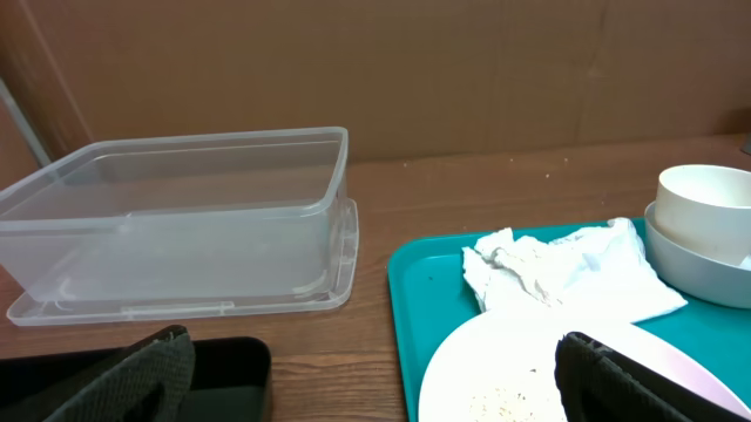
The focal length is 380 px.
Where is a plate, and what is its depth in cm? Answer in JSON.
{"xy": [488, 359], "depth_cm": 26.1}
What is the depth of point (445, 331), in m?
0.302
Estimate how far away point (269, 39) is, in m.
0.524
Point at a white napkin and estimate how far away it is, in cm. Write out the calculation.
Location: (584, 274)
Endpoints: (470, 284), (650, 268)
Size in the image = sqrt((650 - 470)^2 + (284 - 268)^2) = 181 px
Physical size: about 15.3 cm
Distance from the camera = focal length * physical size / size in the image = 380 * 15.3 / 181 = 32.1 cm
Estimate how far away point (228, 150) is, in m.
0.445
